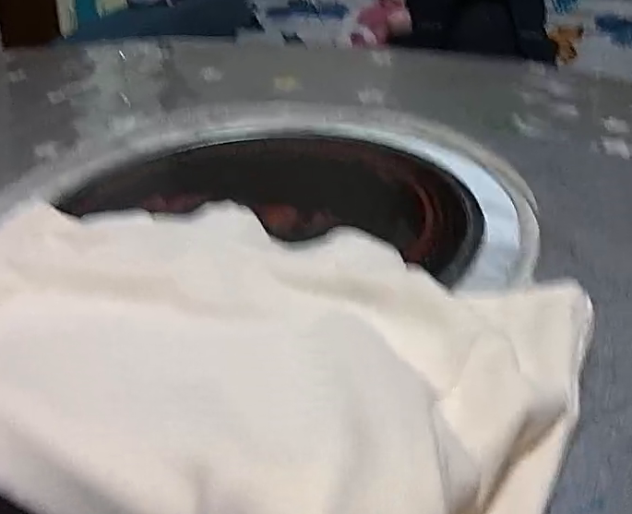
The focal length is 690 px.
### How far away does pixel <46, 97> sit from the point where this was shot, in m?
0.574 metres.

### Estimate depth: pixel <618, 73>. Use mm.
Maybe 1569 millimetres.

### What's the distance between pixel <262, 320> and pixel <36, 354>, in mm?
Estimated: 80 millimetres.

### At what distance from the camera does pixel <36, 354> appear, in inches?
Approximately 8.5 inches.

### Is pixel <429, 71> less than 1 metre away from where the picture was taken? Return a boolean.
true

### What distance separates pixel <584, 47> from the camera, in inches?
About 63.1 inches.

